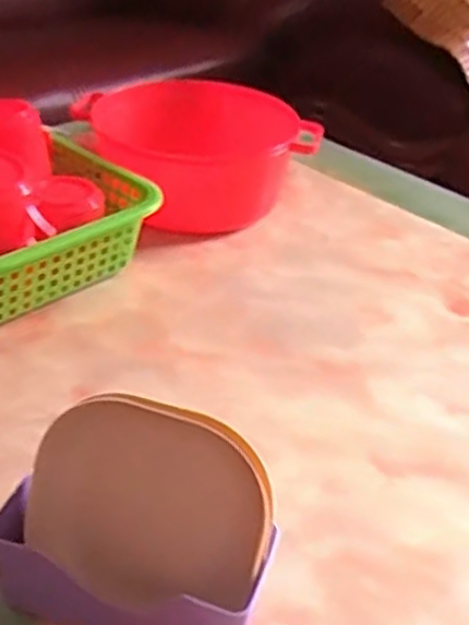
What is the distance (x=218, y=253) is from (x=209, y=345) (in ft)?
0.525

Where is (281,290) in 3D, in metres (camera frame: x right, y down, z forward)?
(0.045, -0.020, 0.736)

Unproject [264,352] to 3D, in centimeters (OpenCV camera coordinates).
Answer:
(2.5, 3.4, 65.6)

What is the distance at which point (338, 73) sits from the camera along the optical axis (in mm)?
1628

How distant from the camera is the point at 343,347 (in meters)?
0.664

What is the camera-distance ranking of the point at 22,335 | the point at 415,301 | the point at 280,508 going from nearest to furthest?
the point at 280,508, the point at 22,335, the point at 415,301

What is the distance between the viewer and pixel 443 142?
4.520ft

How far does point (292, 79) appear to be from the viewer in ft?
5.363

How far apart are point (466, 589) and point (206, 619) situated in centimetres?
16.4

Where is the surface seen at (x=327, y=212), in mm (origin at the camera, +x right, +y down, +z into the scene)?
(106, -113, 891)

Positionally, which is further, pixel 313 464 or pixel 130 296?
pixel 130 296

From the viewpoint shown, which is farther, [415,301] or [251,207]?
[251,207]

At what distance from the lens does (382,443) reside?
0.567 meters

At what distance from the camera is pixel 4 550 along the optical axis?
0.399m

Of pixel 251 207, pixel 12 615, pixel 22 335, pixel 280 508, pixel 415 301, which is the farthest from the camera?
pixel 251 207

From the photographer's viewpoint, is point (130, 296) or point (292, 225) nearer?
point (130, 296)

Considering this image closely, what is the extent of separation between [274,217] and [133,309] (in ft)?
0.784

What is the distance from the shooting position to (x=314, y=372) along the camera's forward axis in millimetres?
637

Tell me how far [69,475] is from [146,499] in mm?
46

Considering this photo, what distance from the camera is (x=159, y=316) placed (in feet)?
2.255

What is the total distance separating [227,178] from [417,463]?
1.240ft

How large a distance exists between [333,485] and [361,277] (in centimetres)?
28.2

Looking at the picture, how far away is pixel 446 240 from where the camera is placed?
842 mm
